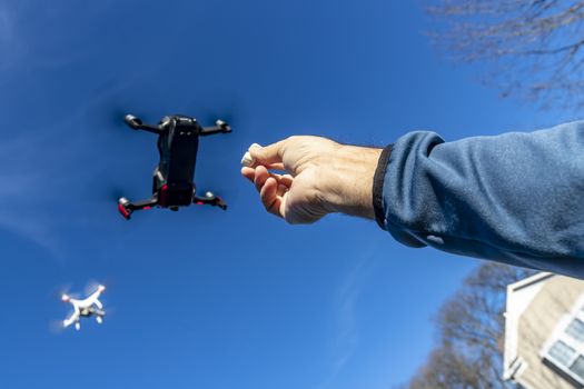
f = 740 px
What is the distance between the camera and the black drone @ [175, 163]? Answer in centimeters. 128.5
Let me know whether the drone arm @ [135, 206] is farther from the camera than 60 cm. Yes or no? Yes.
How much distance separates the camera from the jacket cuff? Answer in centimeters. 62.8
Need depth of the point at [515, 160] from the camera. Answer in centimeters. 58.0
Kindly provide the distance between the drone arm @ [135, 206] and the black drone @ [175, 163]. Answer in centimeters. 10.5
